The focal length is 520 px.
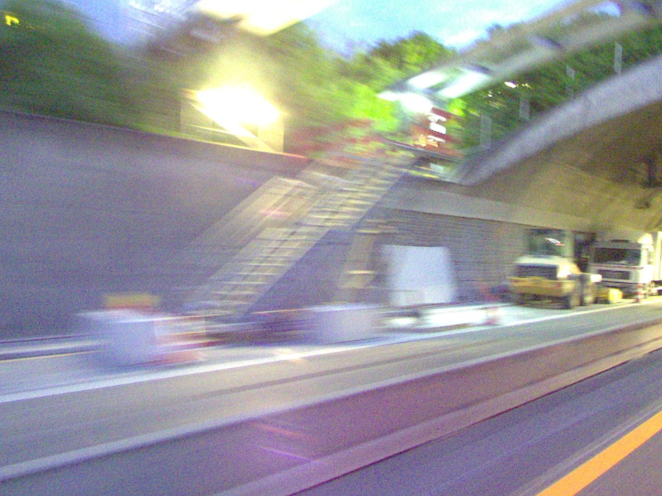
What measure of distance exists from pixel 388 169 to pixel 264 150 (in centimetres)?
360

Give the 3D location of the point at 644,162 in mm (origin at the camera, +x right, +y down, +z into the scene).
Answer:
(14925, -3960, 27927)

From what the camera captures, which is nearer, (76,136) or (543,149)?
(76,136)

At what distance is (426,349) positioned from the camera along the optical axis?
30.2ft

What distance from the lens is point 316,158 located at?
44.7 ft

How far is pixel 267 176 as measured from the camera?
12.7 meters

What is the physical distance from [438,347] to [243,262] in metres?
4.07

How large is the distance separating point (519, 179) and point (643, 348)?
42.7 feet

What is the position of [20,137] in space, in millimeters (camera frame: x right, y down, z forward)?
(-5326, -1852, 8432)

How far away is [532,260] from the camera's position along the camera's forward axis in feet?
62.4

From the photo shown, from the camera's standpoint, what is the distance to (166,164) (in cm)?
1061

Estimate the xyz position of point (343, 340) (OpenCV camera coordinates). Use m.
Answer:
(0.21, 1.66, 9.80)

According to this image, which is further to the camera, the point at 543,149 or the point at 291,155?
the point at 543,149

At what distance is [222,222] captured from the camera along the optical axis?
12.0 metres

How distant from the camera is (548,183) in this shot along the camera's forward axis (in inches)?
925

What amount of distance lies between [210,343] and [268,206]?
492cm

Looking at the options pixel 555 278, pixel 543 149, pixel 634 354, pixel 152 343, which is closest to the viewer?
pixel 152 343

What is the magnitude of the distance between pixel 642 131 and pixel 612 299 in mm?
7226

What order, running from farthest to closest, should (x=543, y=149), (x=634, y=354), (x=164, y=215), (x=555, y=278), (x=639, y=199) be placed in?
(x=639, y=199) > (x=543, y=149) > (x=555, y=278) > (x=164, y=215) > (x=634, y=354)

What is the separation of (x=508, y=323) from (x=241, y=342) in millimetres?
7483

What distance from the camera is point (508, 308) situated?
59.1ft

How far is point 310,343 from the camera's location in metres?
9.32
